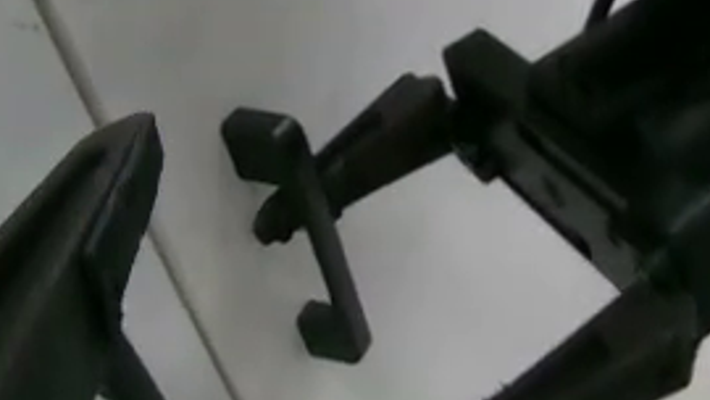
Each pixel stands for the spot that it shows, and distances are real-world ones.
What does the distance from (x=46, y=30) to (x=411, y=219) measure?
233 millimetres

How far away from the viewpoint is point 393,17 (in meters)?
0.389

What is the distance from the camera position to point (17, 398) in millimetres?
86

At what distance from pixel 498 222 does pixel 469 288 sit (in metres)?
0.052

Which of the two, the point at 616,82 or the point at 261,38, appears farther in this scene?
the point at 261,38

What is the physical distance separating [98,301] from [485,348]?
17.61 inches

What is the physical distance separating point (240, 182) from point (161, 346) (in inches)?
2.46

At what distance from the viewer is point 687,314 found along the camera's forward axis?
0.207 m

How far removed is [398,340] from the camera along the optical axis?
42.7 centimetres

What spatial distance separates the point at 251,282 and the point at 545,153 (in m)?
0.128

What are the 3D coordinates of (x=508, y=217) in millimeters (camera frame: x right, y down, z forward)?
(97, 11, 541)

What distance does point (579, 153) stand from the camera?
231 millimetres

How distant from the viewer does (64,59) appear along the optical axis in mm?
237

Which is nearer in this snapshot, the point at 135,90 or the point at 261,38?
the point at 135,90

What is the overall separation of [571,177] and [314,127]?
137mm

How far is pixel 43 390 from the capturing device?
0.306 feet

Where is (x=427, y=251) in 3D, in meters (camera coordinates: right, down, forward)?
(0.038, 0.027, 0.448)

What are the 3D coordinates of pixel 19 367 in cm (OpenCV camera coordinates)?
(-3.3, 1.6, 8.8)

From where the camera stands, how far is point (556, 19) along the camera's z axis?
0.565 metres

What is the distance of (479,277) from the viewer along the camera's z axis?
1.685ft
